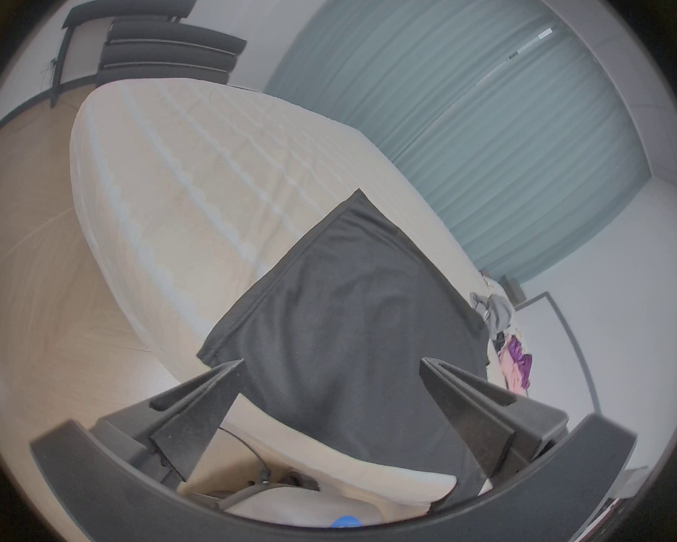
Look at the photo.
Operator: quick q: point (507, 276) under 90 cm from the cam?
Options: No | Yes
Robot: No
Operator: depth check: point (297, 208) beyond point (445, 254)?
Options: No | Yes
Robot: No
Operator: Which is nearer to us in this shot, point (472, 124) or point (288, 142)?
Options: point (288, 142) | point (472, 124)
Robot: point (288, 142)
